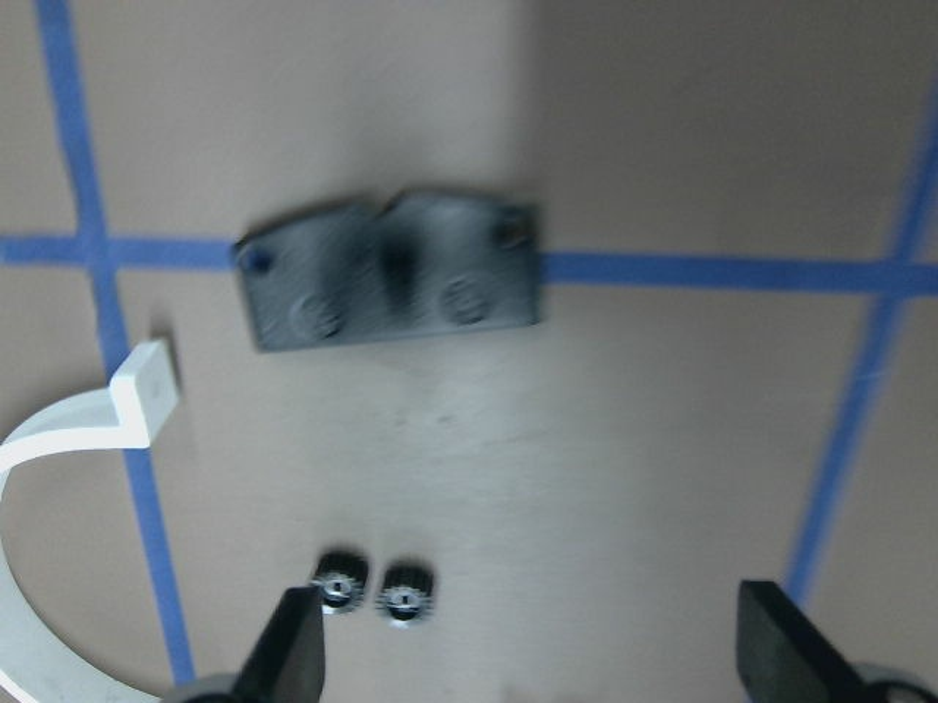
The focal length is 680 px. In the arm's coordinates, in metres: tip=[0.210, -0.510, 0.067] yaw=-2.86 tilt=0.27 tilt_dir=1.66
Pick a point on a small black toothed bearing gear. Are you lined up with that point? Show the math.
Small black toothed bearing gear: pixel (340, 577)
Going straight down, the gripper lands at: (522, 438)
Offset right in the image ~ -0.066 m
Offset up in the image ~ -0.056 m
Image right, in the arm's axes = (cos(yaw), sin(yaw)) = (cos(-2.86), sin(-2.86)) = (-0.961, -0.278)
Image up, in the arm's axes = (-sin(yaw), cos(yaw)) = (0.278, -0.961)
Move = offset right * image right + offset up * image up = -0.066 * (-0.961, -0.278) + (-0.056) * (0.278, -0.961) = (0.048, 0.072) m
New position = tip + move = (0.210, -0.510) + (0.048, 0.072) = (0.258, -0.438) m
Distance to move = sqrt(0.048**2 + 0.072**2) = 0.087 m
Lined up (within 0.02 m)? 0.087 >= 0.02, so no
